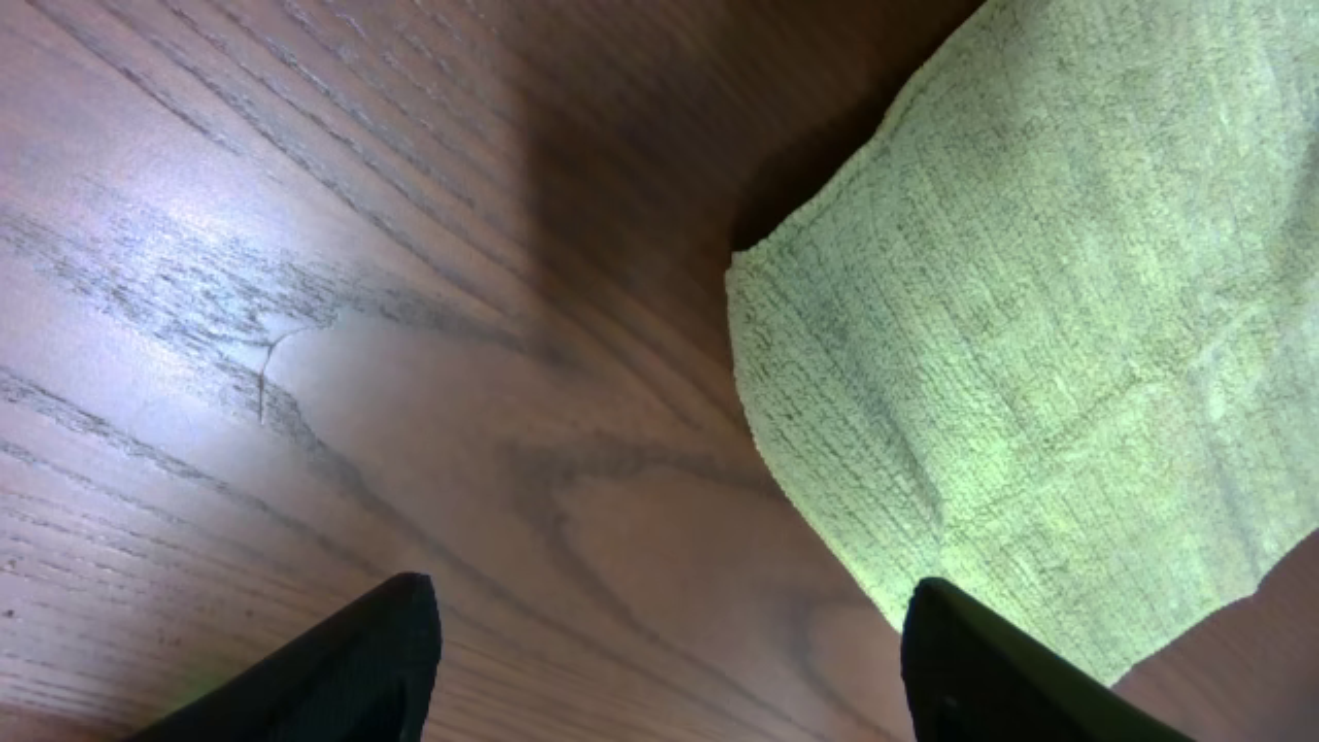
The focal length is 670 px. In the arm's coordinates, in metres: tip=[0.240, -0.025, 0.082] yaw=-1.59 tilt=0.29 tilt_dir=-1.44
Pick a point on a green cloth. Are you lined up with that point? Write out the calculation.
Green cloth: at (1023, 310)
Going straight down, the gripper lands at: (558, 358)
Offset right in the image ≈ 0.149 m
Offset up in the image ≈ 0.003 m
Image right, in the arm's axes = (cos(yaw), sin(yaw)) = (cos(-1.59), sin(-1.59)) = (-0.019, -1.000)
Image up, in the arm's axes = (-sin(yaw), cos(yaw)) = (1.000, -0.019)
Move = offset right * image right + offset up * image up = 0.149 * (-0.019, -1.000) + 0.003 * (1.000, -0.019) = (0.000, -0.149) m
New position = tip + move = (0.240, -0.025) + (0.000, -0.149) = (0.240, -0.174) m
Length of the move = sqrt(0.000^2 + (-0.149)^2) = 0.149 m
Lined up (within 0.02 m)? 0.149 >= 0.02, so no
